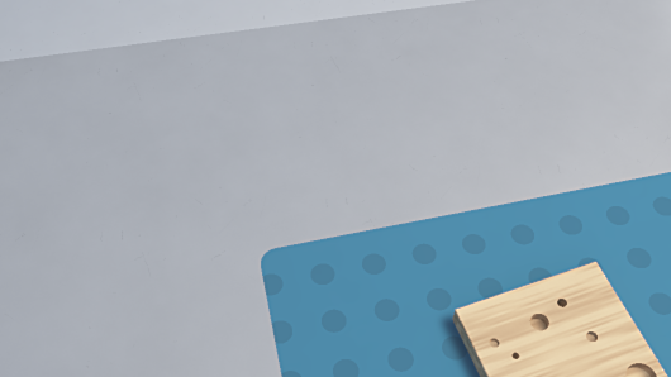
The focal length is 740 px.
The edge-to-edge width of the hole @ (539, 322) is 1.2 centimetres.
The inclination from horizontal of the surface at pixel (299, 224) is 0°.
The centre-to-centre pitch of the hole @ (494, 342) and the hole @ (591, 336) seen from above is 6.2 centimetres.
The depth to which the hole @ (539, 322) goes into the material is 0.8 centimetres.
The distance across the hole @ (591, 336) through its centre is 0.7 centimetres.
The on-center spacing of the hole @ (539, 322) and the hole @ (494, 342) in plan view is 3.4 centimetres.
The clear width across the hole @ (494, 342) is 0.6 centimetres.
